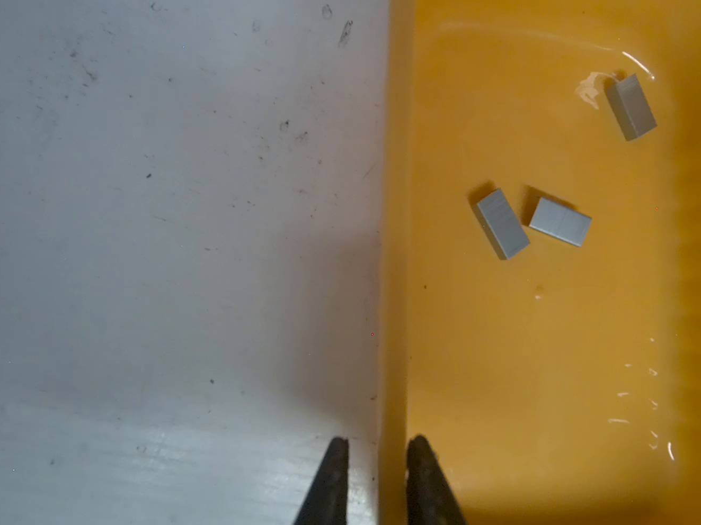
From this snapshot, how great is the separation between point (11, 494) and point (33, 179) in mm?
98

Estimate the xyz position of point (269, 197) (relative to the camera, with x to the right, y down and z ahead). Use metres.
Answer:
(-0.030, -0.024, 0.140)

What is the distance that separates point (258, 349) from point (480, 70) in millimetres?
138

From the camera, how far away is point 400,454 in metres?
0.078

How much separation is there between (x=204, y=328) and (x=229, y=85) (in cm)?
8.6

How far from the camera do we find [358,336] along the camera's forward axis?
143mm

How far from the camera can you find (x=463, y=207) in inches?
5.65

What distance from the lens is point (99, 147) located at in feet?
0.437

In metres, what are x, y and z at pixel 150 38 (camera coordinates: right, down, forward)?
(-0.073, -0.078, 0.136)

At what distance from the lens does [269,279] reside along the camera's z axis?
0.139 meters

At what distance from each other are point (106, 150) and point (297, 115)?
6.9 centimetres

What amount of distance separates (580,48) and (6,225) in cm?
23.0

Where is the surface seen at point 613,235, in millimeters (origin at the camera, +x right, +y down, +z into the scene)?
(116, -11, 149)

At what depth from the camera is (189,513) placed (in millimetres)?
135

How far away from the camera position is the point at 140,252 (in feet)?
0.440

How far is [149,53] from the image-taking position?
13.6cm

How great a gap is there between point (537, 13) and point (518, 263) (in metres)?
0.097

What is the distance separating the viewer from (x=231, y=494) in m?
0.137
